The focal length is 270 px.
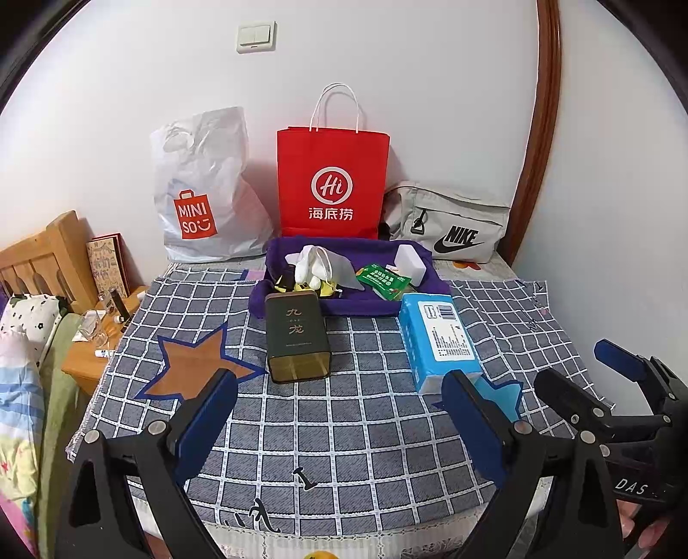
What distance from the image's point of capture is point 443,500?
0.225 m

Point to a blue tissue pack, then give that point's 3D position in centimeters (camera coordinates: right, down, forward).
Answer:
(439, 340), at (14.0, 5.8, 35.1)

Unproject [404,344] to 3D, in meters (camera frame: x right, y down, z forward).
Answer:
(0.105, 0.074, 0.418)

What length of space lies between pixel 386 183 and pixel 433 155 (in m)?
0.154

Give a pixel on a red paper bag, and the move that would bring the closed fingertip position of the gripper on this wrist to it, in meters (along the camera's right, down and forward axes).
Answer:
(331,185), offset (-0.016, -0.272, 0.389)

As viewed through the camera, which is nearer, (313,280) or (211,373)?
(211,373)

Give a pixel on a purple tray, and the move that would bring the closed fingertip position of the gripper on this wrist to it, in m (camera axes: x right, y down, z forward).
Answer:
[275,258], offset (-0.130, -0.117, 0.395)

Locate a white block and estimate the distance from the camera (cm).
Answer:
(411,258), 50.7 cm

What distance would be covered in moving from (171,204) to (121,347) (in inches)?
11.50

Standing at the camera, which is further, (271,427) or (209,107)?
(209,107)

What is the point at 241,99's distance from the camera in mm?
457

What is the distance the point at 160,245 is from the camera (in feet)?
2.187

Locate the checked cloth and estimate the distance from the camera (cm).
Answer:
(344, 413), 32.0 cm

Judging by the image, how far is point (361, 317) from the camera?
457 mm

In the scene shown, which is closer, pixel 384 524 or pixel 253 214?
pixel 384 524

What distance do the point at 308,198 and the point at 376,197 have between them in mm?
148

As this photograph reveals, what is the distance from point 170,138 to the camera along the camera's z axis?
1.109 ft

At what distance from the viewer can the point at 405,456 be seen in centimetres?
27.5

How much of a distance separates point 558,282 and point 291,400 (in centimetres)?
76.7

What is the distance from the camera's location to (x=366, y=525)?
0.205 meters

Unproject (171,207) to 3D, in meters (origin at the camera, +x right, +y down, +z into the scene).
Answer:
(-0.341, -0.185, 0.436)

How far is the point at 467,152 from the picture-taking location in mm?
593

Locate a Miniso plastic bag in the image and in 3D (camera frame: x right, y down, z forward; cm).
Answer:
(202, 194), at (-25.2, -19.3, 41.3)
